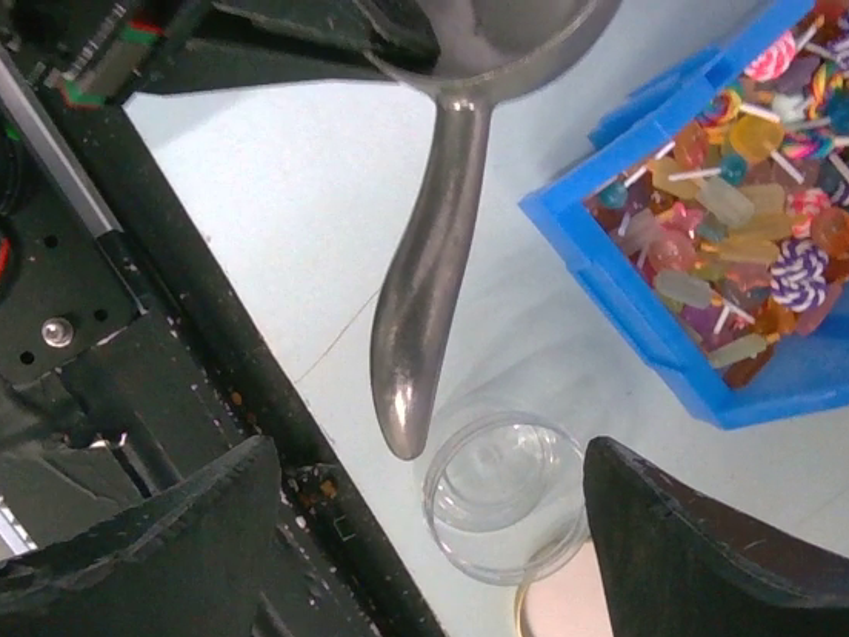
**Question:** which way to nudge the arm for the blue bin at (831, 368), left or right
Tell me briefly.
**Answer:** Right, judging by the image.

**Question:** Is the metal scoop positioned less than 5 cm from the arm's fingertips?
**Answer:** No.

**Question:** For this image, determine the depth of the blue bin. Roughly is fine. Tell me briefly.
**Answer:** Approximately 29 cm.

